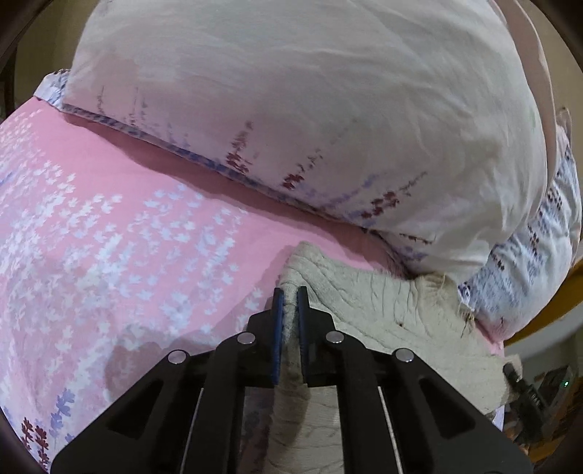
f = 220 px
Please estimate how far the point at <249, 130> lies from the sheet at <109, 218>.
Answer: 95mm
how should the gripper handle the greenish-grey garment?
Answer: pinch a fold and lift slowly
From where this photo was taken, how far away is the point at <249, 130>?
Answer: 107mm
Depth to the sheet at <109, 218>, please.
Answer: 99mm
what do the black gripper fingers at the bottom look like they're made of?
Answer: black plastic, by the look of it
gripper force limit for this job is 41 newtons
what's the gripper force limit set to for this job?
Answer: 41 newtons
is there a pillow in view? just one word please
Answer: yes
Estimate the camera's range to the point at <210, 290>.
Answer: 115mm
